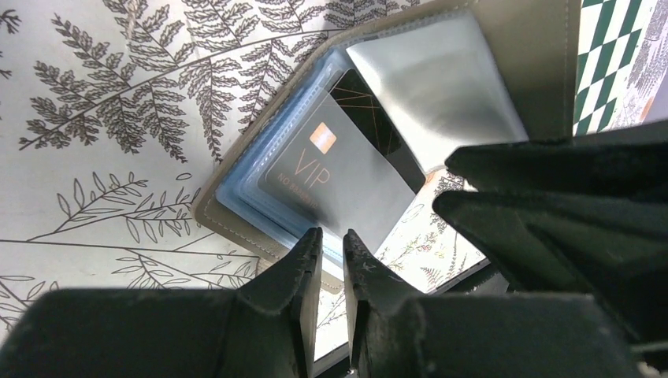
How far from the camera would you say the dark card marked VIP at [331, 168] is?
The camera sees the dark card marked VIP at [331, 168] at a depth of 13.9 cm.

Estimate how far from the lens the point at [443, 225] is.
The camera sees the point at [443, 225] at a depth of 24.7 cm.

How far apart, point to point, are the point at [135, 21] and the point at [535, 149]?
The straight-line distance between the point at [135, 21] and the point at [535, 149] is 14.3 cm.

Which is the far one, the point at [535, 149] or the point at [135, 21]?
Looking at the point at [535, 149] and the point at [135, 21], the one further back is the point at [535, 149].

Seen from the camera, which is farther off, the point at [384, 46] or the point at [447, 122]?
Of the point at [384, 46] and the point at [447, 122], the one with the larger depth is the point at [447, 122].

